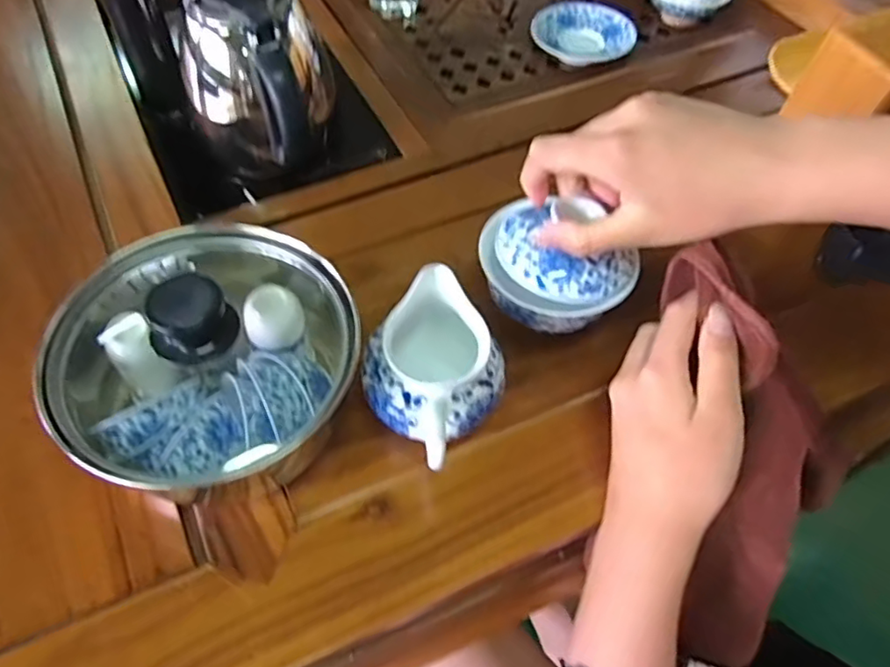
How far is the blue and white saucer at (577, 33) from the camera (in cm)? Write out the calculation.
Endpoints: (529, 33), (638, 33)
True size: about 11.4 cm
Size in the image = 638 - 529 = 109 px
Focal length: about 590 px
Distance from the camera = focal length * true size / size in the image = 590 * 11.4 / 109 = 61.7 cm
